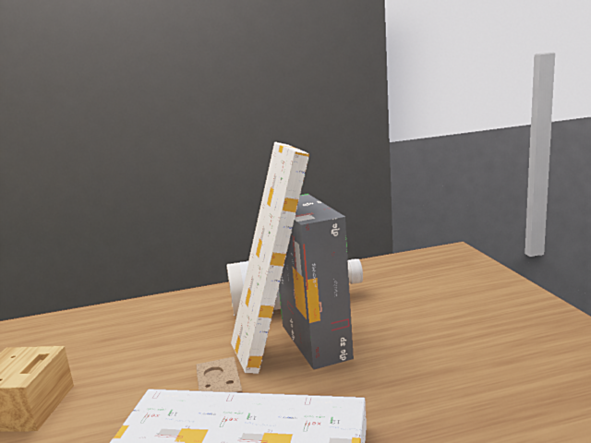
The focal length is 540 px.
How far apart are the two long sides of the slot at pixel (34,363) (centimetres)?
Approximately 1.1 centimetres.

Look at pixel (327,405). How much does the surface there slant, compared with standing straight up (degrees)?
Approximately 90°.

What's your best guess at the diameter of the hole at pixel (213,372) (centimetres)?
Approximately 2.0 centimetres.

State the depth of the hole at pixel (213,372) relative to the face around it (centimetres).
Approximately 0.4 centimetres.

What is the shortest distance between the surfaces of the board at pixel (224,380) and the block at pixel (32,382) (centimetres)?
Approximately 12.3 centimetres.

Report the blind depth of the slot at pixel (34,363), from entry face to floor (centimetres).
Approximately 0.7 centimetres.

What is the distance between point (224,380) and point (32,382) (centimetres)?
Approximately 16.9 centimetres.

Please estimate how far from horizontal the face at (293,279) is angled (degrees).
Approximately 90°.

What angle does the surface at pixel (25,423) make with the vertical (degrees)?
Approximately 0°.

